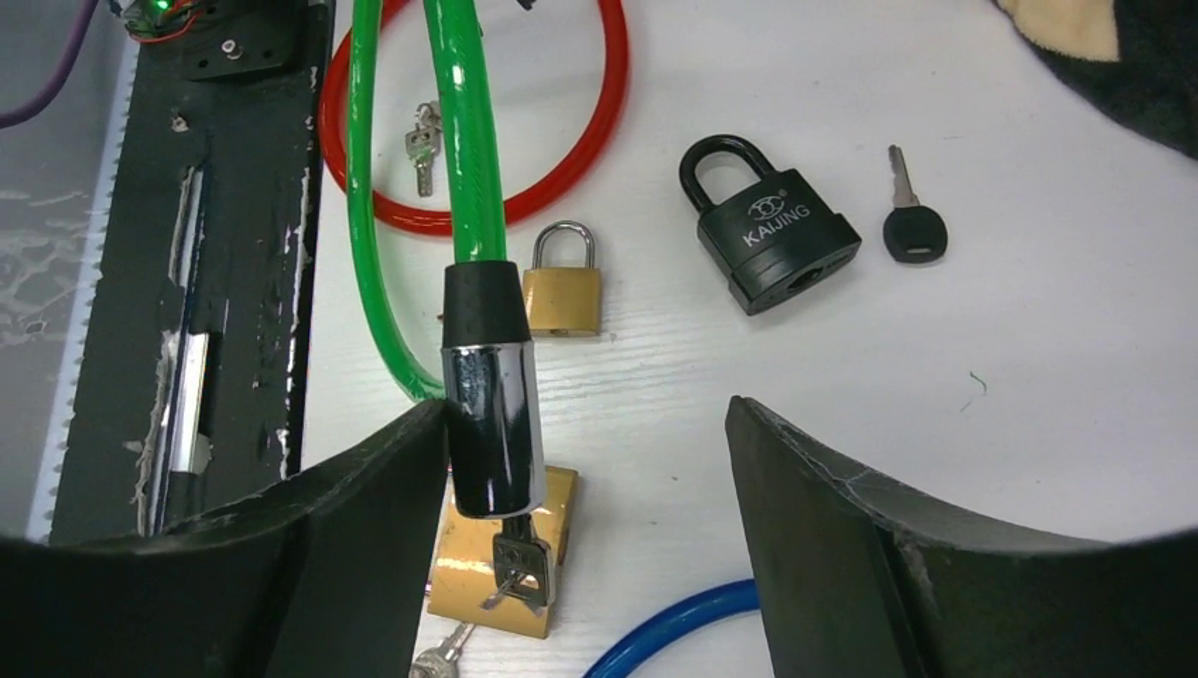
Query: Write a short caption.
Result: A robot gripper hovers over padlocks, keys and colourful cable locks on a white table.
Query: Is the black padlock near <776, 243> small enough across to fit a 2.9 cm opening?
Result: No.
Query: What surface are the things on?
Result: A white tabletop
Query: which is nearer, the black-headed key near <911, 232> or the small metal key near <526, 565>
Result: small metal key
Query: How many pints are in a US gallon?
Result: There are 8 US pints in a US gallon.
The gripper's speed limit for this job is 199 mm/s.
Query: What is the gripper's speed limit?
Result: The gripper's speed limit is 199 mm/s.
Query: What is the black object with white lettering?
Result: Padlock
